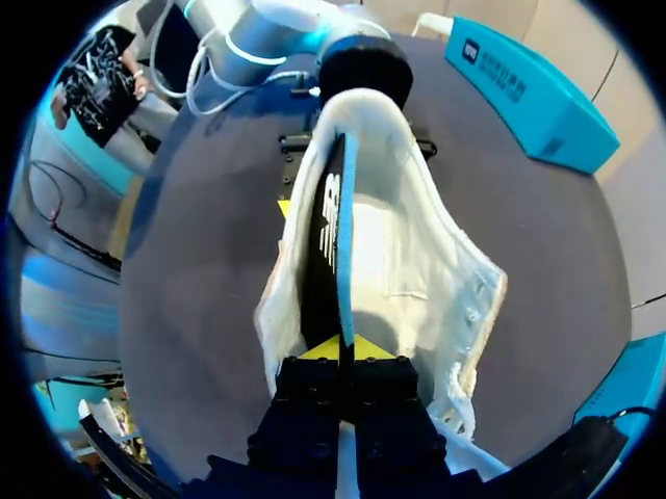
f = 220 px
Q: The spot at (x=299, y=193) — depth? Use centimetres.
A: 11.1
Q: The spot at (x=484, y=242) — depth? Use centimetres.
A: 19.3
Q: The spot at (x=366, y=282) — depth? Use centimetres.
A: 16.8
